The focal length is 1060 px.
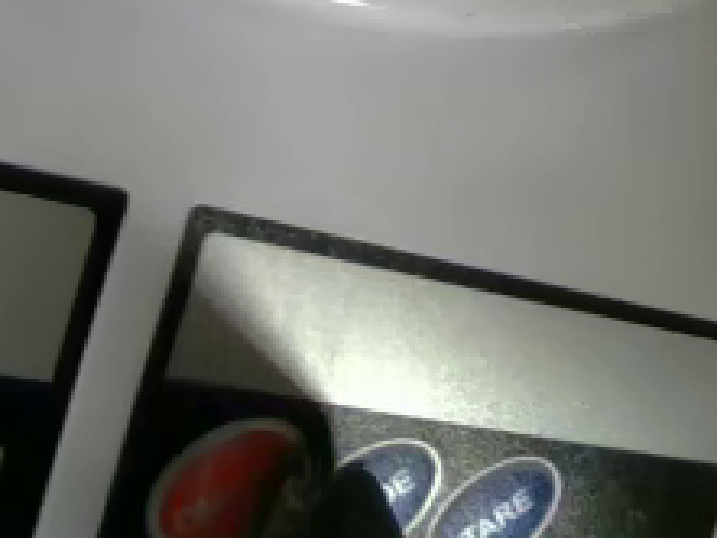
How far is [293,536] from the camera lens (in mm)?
81

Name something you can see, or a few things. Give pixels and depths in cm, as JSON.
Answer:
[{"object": "red button", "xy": [215, 497], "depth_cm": 9.8}]

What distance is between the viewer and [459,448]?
10.6 cm

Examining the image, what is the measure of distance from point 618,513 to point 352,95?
55 mm

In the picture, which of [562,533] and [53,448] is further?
[562,533]

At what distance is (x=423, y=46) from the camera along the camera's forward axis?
3.78 inches

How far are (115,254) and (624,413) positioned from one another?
57 millimetres

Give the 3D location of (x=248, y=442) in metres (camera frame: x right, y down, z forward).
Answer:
(-0.010, 0.015, 0.097)

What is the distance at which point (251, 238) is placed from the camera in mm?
93

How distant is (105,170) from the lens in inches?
3.40

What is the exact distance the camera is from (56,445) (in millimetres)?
90

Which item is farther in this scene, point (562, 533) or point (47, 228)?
point (562, 533)

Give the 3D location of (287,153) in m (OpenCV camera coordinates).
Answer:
(-0.006, -0.010, 0.093)

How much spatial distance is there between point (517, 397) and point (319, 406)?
21 millimetres

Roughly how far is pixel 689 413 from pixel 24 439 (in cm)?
6.9

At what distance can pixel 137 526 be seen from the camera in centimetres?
9.5

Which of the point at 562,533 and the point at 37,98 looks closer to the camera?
the point at 37,98

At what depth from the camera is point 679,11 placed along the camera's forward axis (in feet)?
0.350
